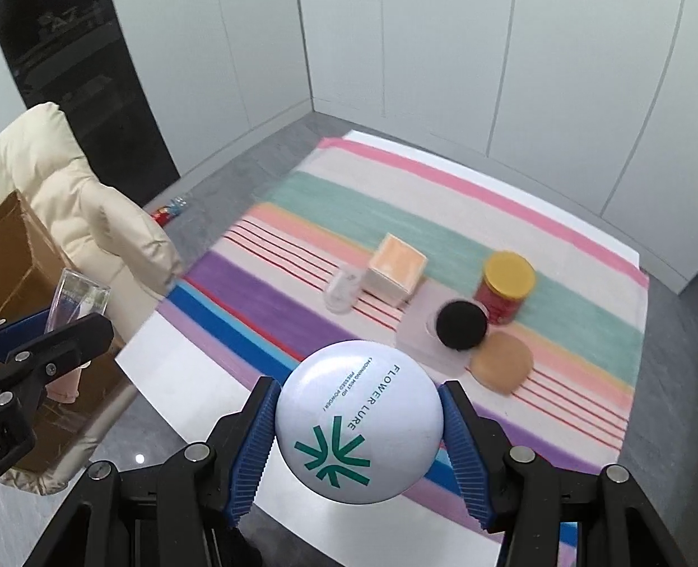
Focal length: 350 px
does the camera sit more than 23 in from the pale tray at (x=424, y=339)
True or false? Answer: false
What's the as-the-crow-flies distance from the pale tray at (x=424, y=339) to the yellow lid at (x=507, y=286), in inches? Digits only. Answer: 3.8
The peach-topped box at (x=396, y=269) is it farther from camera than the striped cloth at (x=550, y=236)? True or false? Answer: false
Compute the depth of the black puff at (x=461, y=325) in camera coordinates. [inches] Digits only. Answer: 12.4
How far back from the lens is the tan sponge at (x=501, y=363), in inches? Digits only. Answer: 12.2
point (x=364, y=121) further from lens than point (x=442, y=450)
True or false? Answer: true
